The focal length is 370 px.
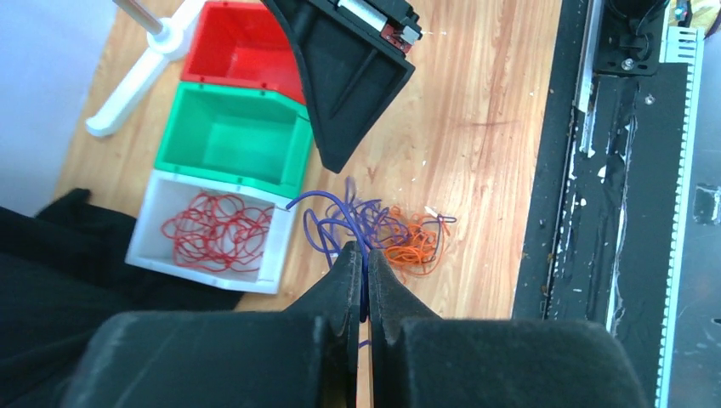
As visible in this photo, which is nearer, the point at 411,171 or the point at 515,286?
the point at 515,286

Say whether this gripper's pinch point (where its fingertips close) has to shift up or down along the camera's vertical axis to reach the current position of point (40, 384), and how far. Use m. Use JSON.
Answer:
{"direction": "down", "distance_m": 0.081}

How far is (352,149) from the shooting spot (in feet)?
0.741

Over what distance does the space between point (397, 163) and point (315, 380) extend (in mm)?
462

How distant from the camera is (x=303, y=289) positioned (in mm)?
481

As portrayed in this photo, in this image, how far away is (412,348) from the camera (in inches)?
1.34

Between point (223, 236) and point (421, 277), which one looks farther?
point (223, 236)

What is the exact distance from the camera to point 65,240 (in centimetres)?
46.5

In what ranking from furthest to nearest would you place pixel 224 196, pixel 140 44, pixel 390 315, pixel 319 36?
pixel 140 44, pixel 224 196, pixel 319 36, pixel 390 315

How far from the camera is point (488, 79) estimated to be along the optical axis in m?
0.486

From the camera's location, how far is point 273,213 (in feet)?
1.499

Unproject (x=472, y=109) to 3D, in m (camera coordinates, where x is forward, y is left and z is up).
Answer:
(0.483, -0.139, 0.130)

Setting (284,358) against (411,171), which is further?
(411,171)

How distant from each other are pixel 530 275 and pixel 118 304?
1.545 feet

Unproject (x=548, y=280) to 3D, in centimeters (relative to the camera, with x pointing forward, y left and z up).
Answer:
(43.4, -21.6, -8.7)

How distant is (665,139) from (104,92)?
31.91 inches

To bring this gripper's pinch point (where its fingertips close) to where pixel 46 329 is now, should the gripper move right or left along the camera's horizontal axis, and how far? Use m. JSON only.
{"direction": "left", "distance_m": 0.241}

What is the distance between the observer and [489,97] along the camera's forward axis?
1.582ft

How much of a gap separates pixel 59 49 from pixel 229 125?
0.289m

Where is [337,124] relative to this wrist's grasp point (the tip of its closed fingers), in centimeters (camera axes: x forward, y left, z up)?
(6.7, 1.6, 6.7)

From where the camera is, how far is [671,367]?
392 millimetres

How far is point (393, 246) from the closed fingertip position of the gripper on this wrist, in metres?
0.297

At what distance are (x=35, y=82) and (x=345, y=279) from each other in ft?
2.190

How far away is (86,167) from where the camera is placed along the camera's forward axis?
574 millimetres

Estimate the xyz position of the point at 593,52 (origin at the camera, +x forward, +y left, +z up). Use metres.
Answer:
(0.469, -0.293, 0.201)

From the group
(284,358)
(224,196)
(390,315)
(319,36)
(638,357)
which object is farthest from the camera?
(224,196)

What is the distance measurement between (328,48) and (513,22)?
0.408m
